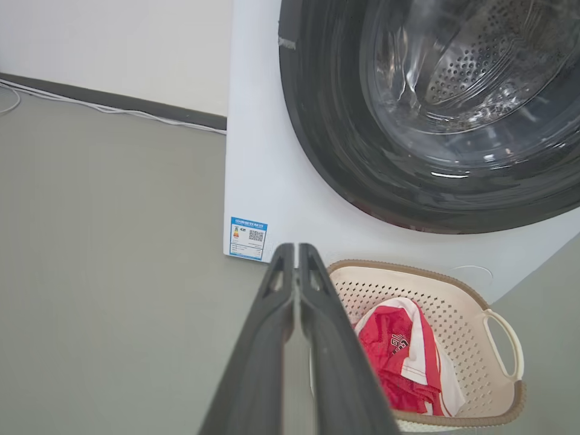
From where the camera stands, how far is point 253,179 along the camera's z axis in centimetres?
51.3

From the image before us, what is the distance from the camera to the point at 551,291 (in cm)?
77.2

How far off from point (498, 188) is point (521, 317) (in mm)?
463

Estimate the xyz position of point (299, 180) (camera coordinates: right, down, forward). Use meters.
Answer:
(0.016, -0.062, 0.498)

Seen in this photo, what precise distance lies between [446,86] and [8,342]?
0.761m

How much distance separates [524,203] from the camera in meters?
0.428

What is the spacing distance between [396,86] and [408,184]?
0.140m

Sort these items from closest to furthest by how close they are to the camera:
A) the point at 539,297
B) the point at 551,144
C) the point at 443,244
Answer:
1. the point at 551,144
2. the point at 443,244
3. the point at 539,297

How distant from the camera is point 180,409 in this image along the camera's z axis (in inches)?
17.31

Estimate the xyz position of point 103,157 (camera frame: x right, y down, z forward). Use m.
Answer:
(-0.512, -0.165, 0.832)

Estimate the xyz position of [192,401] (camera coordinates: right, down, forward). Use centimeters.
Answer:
(-15.2, 28.7, 45.0)

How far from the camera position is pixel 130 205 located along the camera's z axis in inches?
28.58

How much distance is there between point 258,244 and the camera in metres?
0.622

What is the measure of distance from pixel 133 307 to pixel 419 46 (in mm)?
606

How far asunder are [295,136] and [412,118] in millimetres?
166

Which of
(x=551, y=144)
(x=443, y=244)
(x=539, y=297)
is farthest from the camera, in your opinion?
(x=539, y=297)

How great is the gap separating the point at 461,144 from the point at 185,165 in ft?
2.344

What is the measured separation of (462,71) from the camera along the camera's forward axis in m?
0.383

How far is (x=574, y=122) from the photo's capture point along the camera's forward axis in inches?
15.13

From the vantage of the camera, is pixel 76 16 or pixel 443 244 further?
pixel 76 16

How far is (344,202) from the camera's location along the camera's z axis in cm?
51.2

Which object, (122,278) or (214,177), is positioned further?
(214,177)
